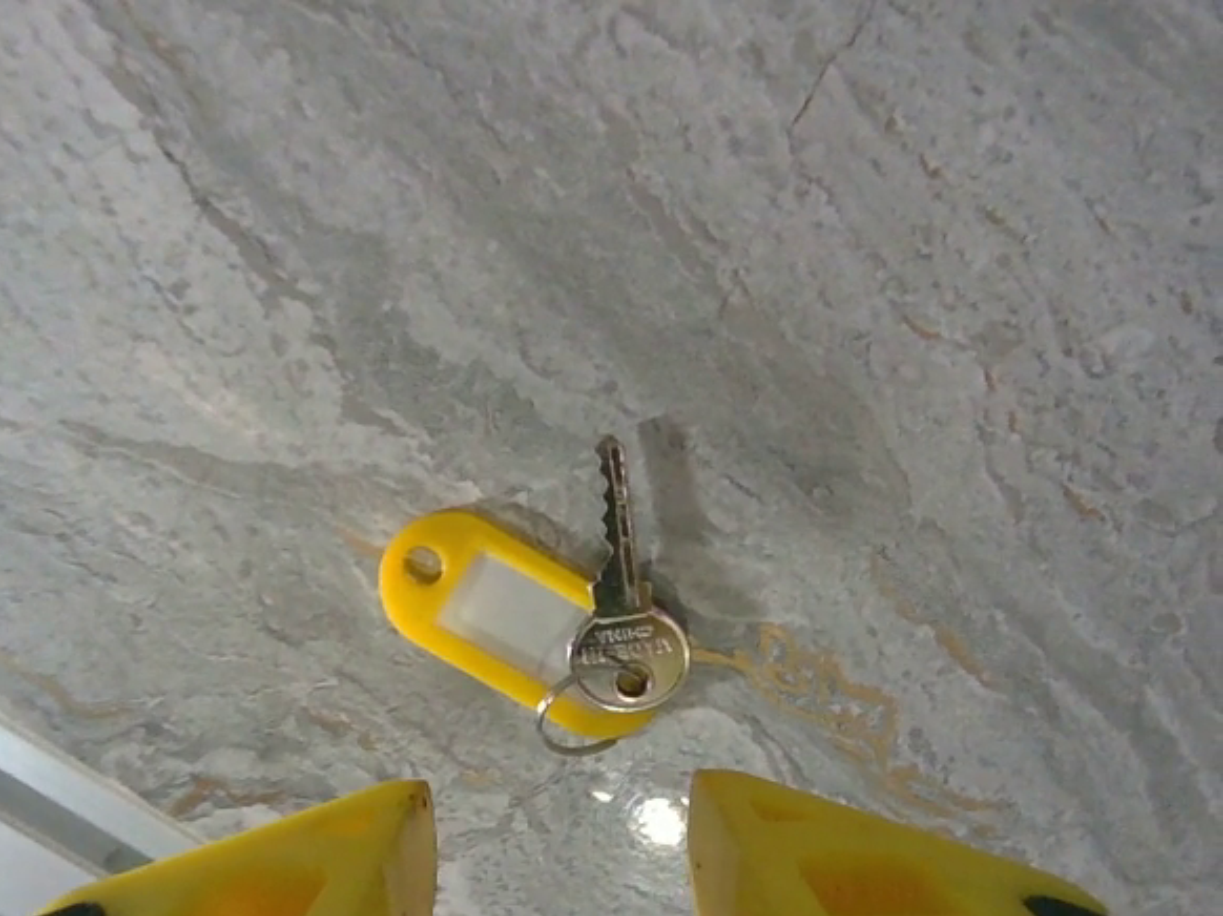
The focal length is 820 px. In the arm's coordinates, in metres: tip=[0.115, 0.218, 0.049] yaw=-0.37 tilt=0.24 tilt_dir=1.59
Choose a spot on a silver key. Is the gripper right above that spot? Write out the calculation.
Silver key: pixel (618, 610)
Going straight down, the gripper lands at: (581, 682)
Gap right in the picture ≈ 0.006 m
Gap up in the picture ≈ 0.013 m
Picture right, in the arm's axes = (cos(yaw), sin(yaw)) = (cos(-0.37), sin(-0.37)) = (0.932, -0.362)
Picture up, in the arm's axes = (-sin(yaw), cos(yaw)) = (0.362, 0.932)
Move = gap right · picture right + gap up · picture up = 0.006 · (0.932, -0.362) + 0.013 · (0.362, 0.932) = (0.010, 0.010) m
New position = tip + move = (0.115, 0.218) + (0.010, 0.010) = (0.125, 0.228) m
Distance to move = √(0.010² + 0.010²) = 0.014 m
Lined up (within 0.02 m)? 0.014 < 0.02, so yes
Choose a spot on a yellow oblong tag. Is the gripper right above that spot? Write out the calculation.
Yellow oblong tag: pixel (490, 606)
Going straight down, the gripper lands at: (581, 682)
Gap right in the picture ≈ -0.014 m
Gap up in the picture ≈ 0.013 m
Picture right, in the arm's axes = (cos(yaw), sin(yaw)) = (cos(-0.37), sin(-0.37)) = (0.932, -0.362)
Picture up, in the arm's axes = (-sin(yaw), cos(yaw)) = (0.362, 0.932)
Move = gap right · picture right + gap up · picture up = -0.014 · (0.932, -0.362) + 0.013 · (0.362, 0.932) = (-0.008, 0.017) m
New position = tip + move = (0.115, 0.218) + (-0.008, 0.017) = (0.107, 0.235) m
Distance to move = √((-0.008)² + 0.017²) = 0.019 m
Lined up (within 0.02 m)? 0.019 < 0.02, so yes
